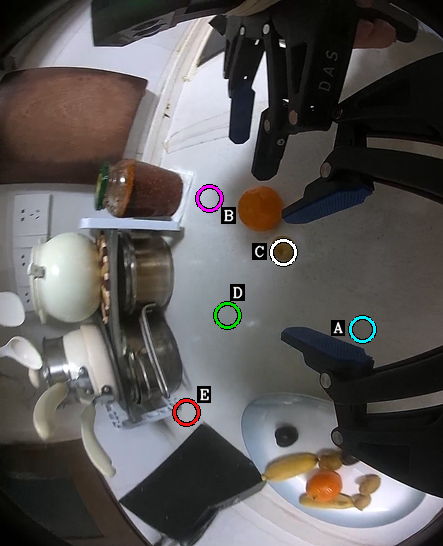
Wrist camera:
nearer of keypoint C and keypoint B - Keypoint C
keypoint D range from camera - 27.8 centimeters
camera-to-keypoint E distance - 39.9 centimeters
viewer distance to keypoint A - 15.2 centimeters
